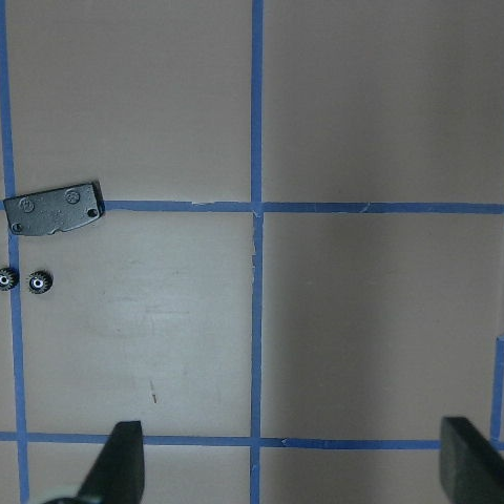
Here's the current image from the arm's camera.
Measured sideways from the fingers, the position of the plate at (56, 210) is eight inches to the left.
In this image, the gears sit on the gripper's left.
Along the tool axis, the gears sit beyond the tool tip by twelve inches.
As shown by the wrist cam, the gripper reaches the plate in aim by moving up.
